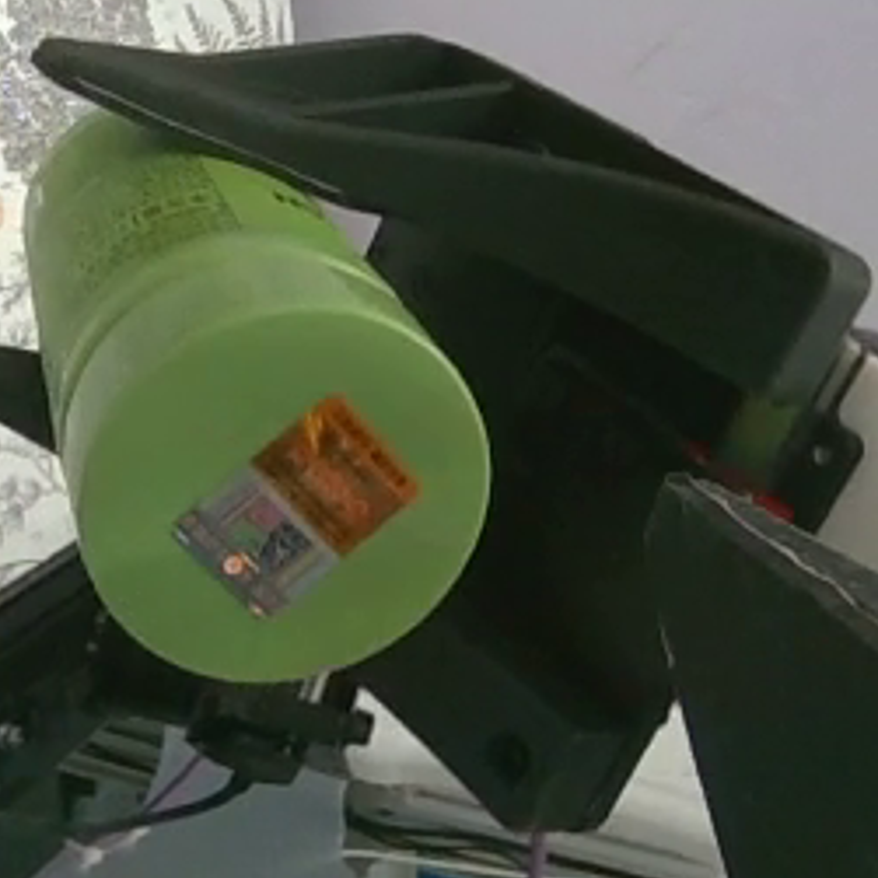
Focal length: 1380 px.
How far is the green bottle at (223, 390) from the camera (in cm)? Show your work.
Real size: about 4.4 cm
Opposite edges: (58, 425), (434, 346)
Size in pixels = sqrt((434 - 58)^2 + (425 - 346)^2) = 384 px
Distance from the camera = focal length * real size / size in pixels = 1380 * 4.4 / 384 = 15.8 cm
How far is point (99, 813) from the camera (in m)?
0.667
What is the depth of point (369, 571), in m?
0.165
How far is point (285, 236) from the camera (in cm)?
17.3
